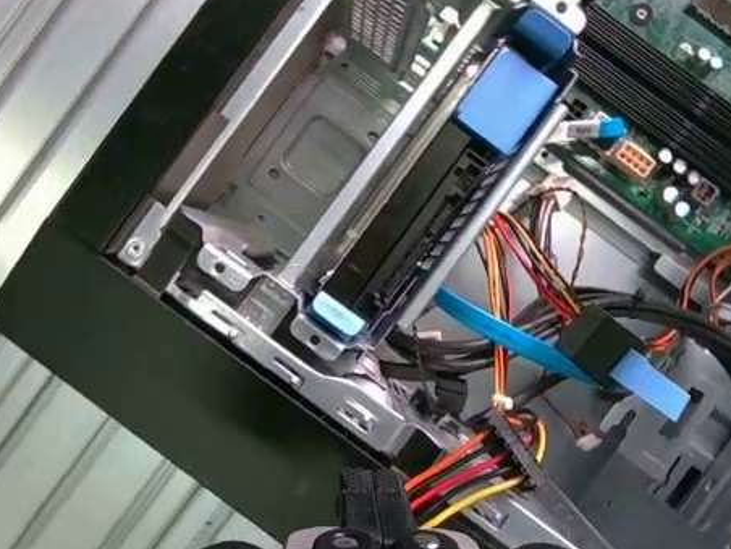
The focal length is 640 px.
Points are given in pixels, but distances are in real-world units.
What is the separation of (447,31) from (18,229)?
0.255 meters

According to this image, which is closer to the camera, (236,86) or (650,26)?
(236,86)

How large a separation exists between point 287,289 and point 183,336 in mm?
35

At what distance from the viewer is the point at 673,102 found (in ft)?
1.105

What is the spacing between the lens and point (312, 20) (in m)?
0.182

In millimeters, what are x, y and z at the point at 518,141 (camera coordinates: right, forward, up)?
(47, 200, 41)

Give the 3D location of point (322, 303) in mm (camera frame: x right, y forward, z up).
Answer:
(-13, 190, -9)

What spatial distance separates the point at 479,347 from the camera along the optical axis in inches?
11.12

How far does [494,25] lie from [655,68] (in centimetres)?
17.2

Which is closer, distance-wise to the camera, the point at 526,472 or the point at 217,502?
the point at 526,472

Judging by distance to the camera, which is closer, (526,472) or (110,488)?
(526,472)

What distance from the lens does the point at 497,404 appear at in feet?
0.617

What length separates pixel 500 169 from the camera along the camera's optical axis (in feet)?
0.686

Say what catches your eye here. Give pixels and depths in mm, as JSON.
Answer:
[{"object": "disk", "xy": [413, 224], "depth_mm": 199}]

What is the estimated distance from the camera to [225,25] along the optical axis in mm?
174

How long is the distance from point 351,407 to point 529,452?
0.051 meters

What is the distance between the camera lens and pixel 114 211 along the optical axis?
175 millimetres

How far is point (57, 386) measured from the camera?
349 millimetres
